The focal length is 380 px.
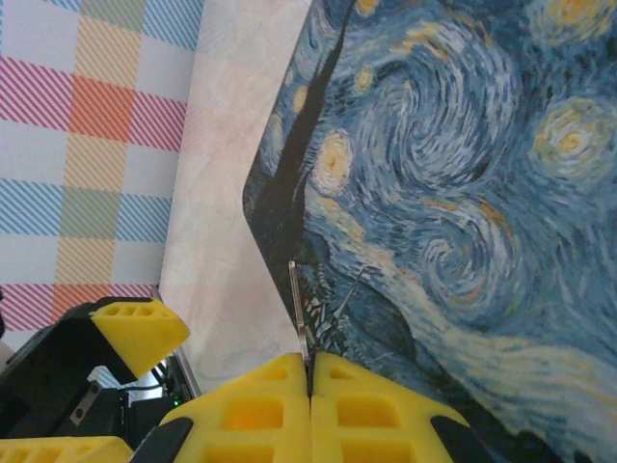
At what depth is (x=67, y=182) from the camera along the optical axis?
0.616 meters

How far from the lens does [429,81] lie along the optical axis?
3.93 inches

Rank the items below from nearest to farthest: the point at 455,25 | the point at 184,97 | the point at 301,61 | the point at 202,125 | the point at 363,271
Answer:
the point at 455,25 → the point at 363,271 → the point at 301,61 → the point at 202,125 → the point at 184,97

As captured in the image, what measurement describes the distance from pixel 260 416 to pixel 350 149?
86mm

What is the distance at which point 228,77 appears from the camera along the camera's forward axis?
45.5cm

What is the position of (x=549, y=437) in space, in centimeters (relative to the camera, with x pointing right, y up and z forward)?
(4.6, -3.8, 7.0)

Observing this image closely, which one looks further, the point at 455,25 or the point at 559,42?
the point at 455,25

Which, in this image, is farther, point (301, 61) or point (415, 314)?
point (301, 61)

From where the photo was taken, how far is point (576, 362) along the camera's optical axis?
67 mm

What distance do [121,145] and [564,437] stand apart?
69.8cm

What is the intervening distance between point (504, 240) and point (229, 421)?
0.066m

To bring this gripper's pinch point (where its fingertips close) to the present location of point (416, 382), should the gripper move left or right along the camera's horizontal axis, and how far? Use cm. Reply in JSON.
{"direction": "right", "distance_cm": 2.7}

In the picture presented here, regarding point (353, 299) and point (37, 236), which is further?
point (37, 236)

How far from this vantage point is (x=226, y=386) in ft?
0.247

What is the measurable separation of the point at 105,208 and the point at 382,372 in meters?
0.666

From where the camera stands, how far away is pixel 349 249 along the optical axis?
0.123 meters

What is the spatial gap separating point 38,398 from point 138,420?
0.258 meters

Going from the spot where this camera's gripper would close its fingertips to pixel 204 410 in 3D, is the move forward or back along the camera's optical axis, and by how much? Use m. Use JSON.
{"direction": "back", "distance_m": 0.026}

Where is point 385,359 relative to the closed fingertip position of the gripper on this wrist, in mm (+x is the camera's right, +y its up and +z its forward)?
(21, 0, 13)

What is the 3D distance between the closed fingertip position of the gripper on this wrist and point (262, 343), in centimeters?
24.7

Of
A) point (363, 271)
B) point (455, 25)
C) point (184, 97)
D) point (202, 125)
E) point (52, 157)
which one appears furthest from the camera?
point (184, 97)

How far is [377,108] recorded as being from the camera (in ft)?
0.382

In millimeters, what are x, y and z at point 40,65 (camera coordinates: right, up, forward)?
(-390, 248, 554)

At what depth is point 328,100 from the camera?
0.140m

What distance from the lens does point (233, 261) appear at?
0.399 meters

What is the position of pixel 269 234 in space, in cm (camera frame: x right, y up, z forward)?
(-1.6, -0.1, 17.2)

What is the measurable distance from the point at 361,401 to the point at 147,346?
21.8 centimetres
